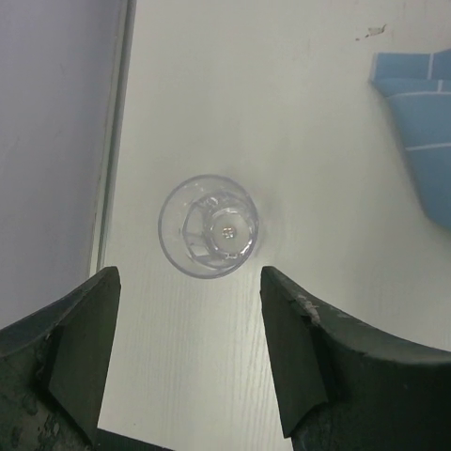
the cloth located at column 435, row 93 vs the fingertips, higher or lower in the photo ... higher
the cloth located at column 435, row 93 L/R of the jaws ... right
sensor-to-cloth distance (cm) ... 31.2
